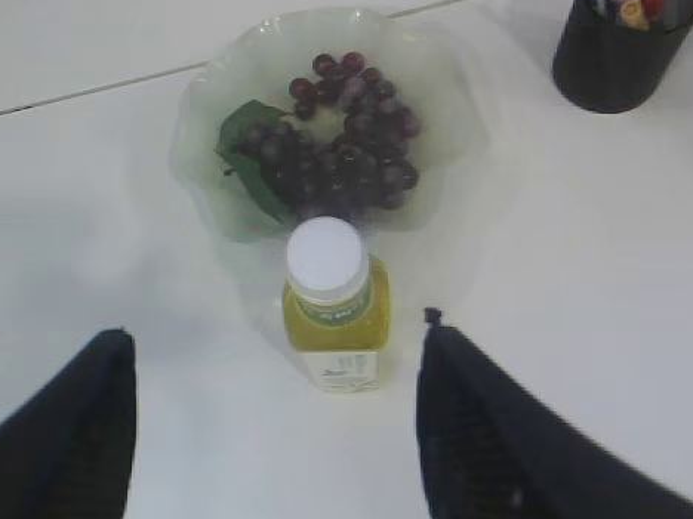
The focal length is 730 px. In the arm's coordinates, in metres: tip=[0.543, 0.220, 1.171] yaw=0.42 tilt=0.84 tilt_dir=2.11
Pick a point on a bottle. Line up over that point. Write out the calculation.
Bottle: at (338, 315)
Where the gripper would land: (348, 512)
Error right in the picture ≈ 0.003 m
Error up in the picture ≈ 0.084 m
Picture right, in the arm's axes = (cos(yaw), sin(yaw)) = (cos(0.42), sin(0.42)) = (0.913, 0.408)
Picture up, in the arm's axes = (-sin(yaw), cos(yaw)) = (-0.408, 0.913)
Move = error right · picture right + error up · picture up = 0.003 · (0.913, 0.408) + 0.084 · (-0.408, 0.913) = (-0.032, 0.078) m
New position = tip + move = (0.543, 0.220) + (-0.032, 0.078) = (0.511, 0.298) m
Length of the move = √((-0.032)² + 0.078²) = 0.084 m
Lined up already (within 0.02 m)? 0.084 ≥ 0.02, so no
